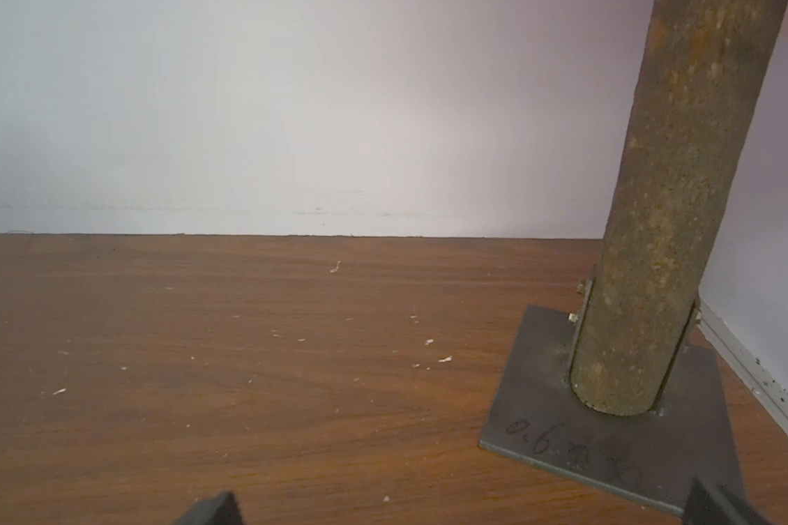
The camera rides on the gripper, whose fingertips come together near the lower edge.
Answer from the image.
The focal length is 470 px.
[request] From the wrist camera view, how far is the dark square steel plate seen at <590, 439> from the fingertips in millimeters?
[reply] 222 mm
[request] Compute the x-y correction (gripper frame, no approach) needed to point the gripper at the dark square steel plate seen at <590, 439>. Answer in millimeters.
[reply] right: 87 mm; down: 139 mm
